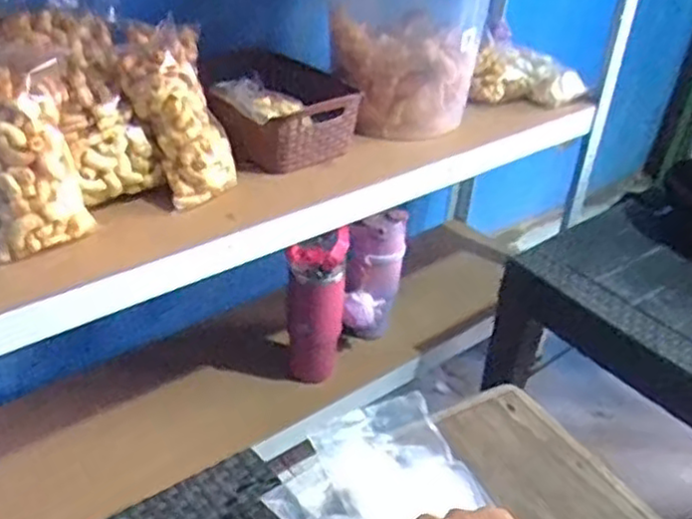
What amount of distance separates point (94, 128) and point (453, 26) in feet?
1.961

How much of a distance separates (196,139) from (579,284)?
61.6 centimetres

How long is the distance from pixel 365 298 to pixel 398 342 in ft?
0.390

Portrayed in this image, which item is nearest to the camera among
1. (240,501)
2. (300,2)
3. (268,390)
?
(240,501)

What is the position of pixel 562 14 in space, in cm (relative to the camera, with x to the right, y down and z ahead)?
(40.4, -45.9, 137.2)

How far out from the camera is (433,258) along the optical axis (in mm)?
1696

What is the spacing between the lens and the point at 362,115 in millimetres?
1105

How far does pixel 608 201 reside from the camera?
2.334m

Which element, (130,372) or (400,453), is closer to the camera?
(400,453)

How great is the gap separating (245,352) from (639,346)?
0.621 meters

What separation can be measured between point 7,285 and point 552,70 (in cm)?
97.3

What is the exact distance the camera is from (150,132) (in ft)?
2.955

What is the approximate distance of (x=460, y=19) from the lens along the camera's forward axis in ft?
3.665

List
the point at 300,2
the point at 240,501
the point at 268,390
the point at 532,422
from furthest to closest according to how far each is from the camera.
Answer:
1. the point at 268,390
2. the point at 300,2
3. the point at 532,422
4. the point at 240,501

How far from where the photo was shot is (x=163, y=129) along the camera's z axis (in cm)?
89.0

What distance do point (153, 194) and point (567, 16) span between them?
866mm

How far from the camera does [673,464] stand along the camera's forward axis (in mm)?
1375

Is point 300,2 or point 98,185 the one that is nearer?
point 98,185

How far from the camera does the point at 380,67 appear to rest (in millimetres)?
1087

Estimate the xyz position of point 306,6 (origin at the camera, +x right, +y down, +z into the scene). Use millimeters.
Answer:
(-63, -401, 1141)

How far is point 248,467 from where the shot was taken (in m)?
0.778

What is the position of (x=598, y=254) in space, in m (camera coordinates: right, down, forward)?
(0.406, -0.009, 1.193)

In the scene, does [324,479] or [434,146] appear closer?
[324,479]
